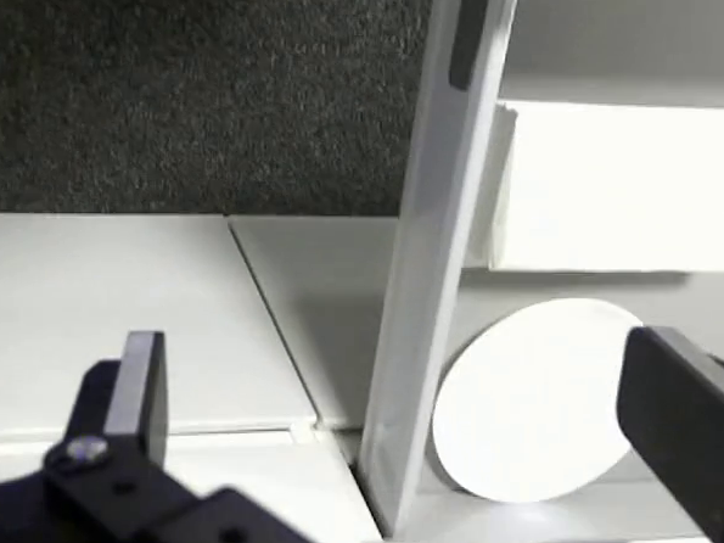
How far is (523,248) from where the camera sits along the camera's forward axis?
1.867ft

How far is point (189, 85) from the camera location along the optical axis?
1.21 meters

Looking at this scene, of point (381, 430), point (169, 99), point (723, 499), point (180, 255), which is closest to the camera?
point (723, 499)

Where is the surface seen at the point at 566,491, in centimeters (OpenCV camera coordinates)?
(16.5, 18.3, 73.5)

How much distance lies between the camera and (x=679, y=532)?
71.9 cm

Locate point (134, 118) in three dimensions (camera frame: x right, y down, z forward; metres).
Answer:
(-0.337, -0.227, 1.196)

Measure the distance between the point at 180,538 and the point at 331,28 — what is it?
1212mm

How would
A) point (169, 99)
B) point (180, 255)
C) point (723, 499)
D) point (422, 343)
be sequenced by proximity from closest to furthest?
point (723, 499) → point (422, 343) → point (180, 255) → point (169, 99)

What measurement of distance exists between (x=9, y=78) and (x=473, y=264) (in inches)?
32.71

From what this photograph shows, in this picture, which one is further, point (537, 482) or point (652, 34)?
point (537, 482)

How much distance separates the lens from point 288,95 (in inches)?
49.55

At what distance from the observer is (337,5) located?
1.23 meters

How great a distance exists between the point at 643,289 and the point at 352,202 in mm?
714

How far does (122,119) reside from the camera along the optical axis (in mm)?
1192

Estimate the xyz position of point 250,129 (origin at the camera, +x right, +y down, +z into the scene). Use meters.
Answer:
(-0.173, -0.217, 1.259)

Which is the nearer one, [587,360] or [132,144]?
[587,360]

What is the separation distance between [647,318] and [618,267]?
0.12m

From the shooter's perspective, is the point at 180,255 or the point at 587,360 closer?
the point at 587,360

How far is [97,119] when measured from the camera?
1181mm

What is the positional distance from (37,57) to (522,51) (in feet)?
2.62

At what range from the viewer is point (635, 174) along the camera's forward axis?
0.58 meters

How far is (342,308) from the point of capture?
0.94 m

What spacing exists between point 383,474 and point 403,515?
0.04 m
